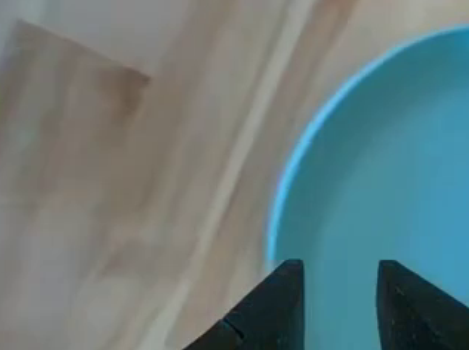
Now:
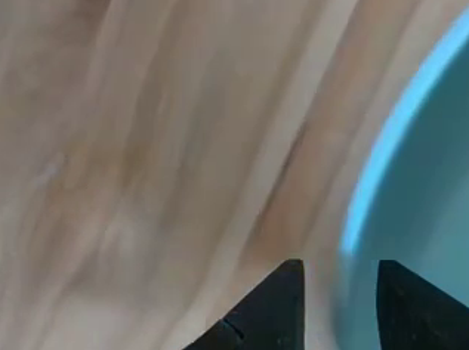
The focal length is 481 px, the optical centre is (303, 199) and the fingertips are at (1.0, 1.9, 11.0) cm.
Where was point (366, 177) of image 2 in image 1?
[280, 188]
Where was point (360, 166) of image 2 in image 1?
[276, 184]
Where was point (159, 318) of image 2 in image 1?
[159, 287]
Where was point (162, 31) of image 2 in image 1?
[167, 117]
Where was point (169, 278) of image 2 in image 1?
[166, 259]
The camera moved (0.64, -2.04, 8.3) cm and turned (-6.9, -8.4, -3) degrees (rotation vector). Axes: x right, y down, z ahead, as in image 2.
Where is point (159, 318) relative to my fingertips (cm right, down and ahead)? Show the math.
Match in image 1: (159, 287)
Lens distortion: small
With the camera's turn undone = (159, 287) rotated by (6.9, 8.4, 3) degrees = (232, 221)
Parallax in y = 221 - 318 = -97 px
Pixels from centre = 221 - 199 = 22 px
Depth = (focal length · move down - pixels from centre · move ahead) / parallax = (481 · (-2.04) - 22 · 8.3) / (-97) = (-981.24 - 182.6) / (-97) = -1163.84 / (-97) = 12.0 cm
Right of the camera = (x - centre x) · depth / focal length = (159 - 303) · 12.0 / 481 = -3.6 cm
Down from the camera = (y - centre y) · depth / focal length = (318 - 199) · 12.0 / 481 = 3.0 cm
Offset = (right, down, depth) - fingertips = (-3.6, 3.0, 12.0) - (1.0, 1.9, 11.0) = (-4.6, 1.1, 1.0) cm
Would the fingertips close on that exact spot? maybe
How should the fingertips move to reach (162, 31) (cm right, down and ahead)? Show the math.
Match in image 1: (167, 117)
Lens distortion: small
With the camera's turn undone = (167, 117) rotated by (6.9, 8.4, 3) degrees = (244, 54)
Parallax in x = 244 - 162 = 82 px
Pixels from centre = 244 - 303 = -59 px
Depth = (focal length · move right - pixels from centre · move ahead) / parallax = (481 · 0.64 - (-59) · 8.3) / 82 = (307.84 - (-489.7)) / 82 = 797.54 / 82 = 9.7 cm
Right of the camera = (x - centre x) · depth / focal length = (162 - 303) · 9.7 / 481 = -2.8 cm
Down from the camera = (y - centre y) · depth / focal length = (31 - 199) · 9.7 / 481 = -3.4 cm
Offset = (right, down, depth) - fingertips = (-2.8, -3.4, 9.7) - (1.0, 1.9, 11.0) = (-3.8, -5.3, -1.3) cm
Would the fingertips close on that exact spot? no
